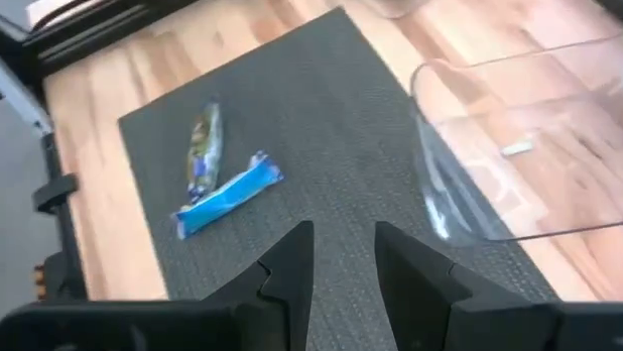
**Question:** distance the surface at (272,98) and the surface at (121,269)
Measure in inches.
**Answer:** Estimated: 11.0 inches.

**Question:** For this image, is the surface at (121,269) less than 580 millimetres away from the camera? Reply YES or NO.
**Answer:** YES

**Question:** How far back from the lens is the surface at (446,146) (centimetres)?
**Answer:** About 38.0 centimetres from the camera.

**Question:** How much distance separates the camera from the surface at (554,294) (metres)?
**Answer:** Its depth is about 0.312 metres.

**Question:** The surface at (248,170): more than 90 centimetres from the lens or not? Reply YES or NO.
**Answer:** NO

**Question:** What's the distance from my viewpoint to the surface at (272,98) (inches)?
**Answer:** The depth is 17.3 inches.

